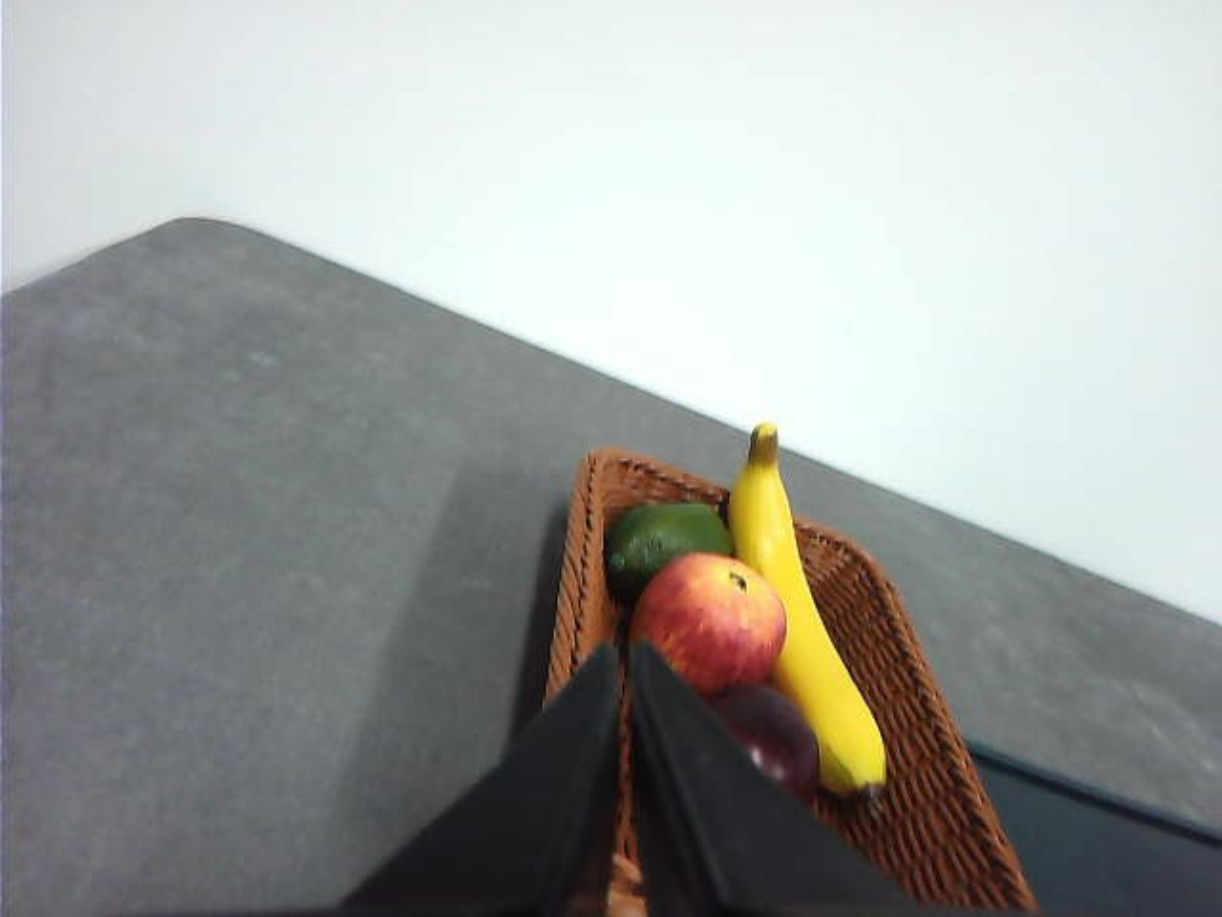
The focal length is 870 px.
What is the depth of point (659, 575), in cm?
40.4
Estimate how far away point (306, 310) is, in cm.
63.0
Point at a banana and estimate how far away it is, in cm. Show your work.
Pixel: (812, 677)
Endpoints: (745, 466), (856, 793)
Size in the image = √((856 − 745)² + (793 − 466)²) = 345 px
Physical size ≈ 17.8 cm
Depth = focal length × physical size ÷ size in the image = 870 × 17.8 ÷ 345 = 44.9 cm
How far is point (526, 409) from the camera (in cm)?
64.3
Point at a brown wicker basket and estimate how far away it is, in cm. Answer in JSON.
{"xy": [930, 831], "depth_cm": 36.4}
